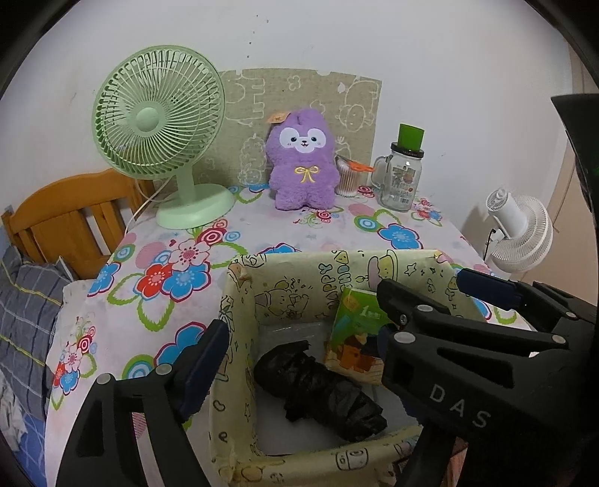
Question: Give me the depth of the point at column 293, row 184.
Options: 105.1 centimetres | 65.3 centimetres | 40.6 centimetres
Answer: 40.6 centimetres

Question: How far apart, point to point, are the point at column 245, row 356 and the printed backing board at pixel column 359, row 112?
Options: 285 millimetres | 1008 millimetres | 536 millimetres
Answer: 536 millimetres

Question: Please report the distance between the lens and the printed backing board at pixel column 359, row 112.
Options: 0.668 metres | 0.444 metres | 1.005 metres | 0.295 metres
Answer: 0.444 metres

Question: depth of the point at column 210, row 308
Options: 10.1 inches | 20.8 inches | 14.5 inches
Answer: 10.1 inches

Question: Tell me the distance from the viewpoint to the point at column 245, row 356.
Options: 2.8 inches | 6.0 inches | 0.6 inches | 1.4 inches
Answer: 6.0 inches

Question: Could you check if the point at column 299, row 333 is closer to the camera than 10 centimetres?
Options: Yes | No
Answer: No

